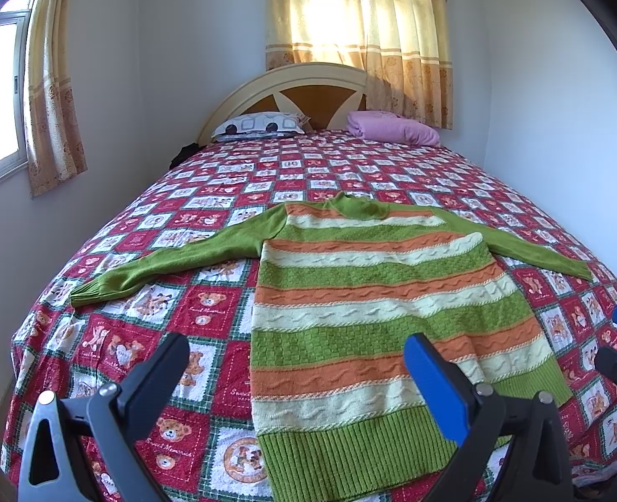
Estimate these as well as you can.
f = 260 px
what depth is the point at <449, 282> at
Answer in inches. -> 13.7in
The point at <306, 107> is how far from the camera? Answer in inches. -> 66.9in
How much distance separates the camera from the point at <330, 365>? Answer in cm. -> 25.0cm
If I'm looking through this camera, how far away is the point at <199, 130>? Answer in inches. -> 70.0in
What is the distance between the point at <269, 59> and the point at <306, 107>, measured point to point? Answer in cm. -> 48.2cm
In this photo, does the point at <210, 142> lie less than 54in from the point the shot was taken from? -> No
